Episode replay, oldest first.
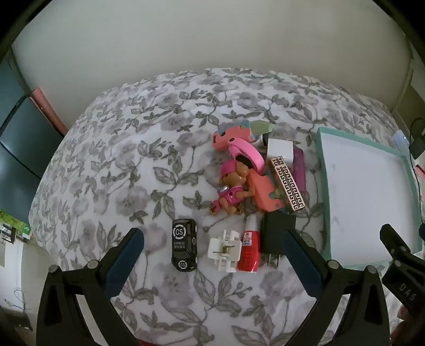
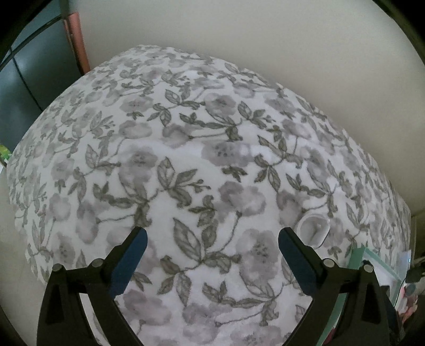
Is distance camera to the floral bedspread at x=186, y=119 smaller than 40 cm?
Yes.
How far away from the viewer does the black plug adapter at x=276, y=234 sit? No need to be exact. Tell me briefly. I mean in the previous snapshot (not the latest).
Roughly 18 cm.
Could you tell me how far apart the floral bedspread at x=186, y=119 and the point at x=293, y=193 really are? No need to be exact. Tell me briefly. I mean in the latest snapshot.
Close to 21 cm.
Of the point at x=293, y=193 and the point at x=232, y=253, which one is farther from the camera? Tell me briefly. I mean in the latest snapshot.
the point at x=293, y=193
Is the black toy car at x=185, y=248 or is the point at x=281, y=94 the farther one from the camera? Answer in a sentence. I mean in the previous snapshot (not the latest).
It would be the point at x=281, y=94.
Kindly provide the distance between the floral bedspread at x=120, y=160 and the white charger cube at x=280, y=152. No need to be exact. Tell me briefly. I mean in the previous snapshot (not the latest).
Around 32 cm.
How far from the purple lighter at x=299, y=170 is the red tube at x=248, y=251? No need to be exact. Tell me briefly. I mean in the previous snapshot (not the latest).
Around 15 cm, point to point.
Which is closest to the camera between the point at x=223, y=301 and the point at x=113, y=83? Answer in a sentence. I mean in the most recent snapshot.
Pretty sure it's the point at x=223, y=301.
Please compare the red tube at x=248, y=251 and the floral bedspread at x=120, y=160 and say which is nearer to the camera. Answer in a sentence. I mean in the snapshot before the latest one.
The red tube is nearer.
